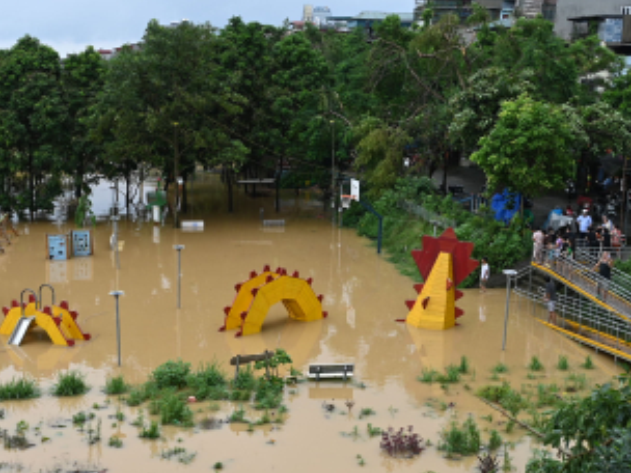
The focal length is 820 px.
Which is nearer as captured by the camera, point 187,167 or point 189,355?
point 189,355

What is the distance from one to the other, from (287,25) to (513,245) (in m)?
19.2

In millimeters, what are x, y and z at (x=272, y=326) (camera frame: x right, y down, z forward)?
(-1081, 2259, 20438)

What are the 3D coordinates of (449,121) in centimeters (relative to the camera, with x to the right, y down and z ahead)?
(455, -394, 2823)

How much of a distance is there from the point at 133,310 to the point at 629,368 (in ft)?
39.2

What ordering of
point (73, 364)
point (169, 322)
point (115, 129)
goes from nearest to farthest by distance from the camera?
point (73, 364) → point (169, 322) → point (115, 129)

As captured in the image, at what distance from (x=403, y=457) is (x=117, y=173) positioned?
23.4 meters

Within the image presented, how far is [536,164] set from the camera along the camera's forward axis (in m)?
22.7

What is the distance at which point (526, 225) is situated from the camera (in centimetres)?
2466

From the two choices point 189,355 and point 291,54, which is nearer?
point 189,355

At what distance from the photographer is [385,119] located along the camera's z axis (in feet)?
109

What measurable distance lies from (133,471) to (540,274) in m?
14.0

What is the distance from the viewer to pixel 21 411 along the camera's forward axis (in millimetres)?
14788

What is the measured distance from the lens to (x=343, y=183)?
34726mm

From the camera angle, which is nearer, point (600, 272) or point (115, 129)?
point (600, 272)

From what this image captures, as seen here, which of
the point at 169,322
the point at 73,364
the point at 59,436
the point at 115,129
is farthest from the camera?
the point at 115,129

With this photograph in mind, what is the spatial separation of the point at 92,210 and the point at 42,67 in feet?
26.0

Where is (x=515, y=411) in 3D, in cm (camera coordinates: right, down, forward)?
(359, 316, 1493)

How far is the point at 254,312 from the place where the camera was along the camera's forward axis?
63.6 feet

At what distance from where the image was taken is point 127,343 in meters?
18.6

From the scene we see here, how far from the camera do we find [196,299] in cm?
2246

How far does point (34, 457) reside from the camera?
42.3 feet

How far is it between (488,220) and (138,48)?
16.5m
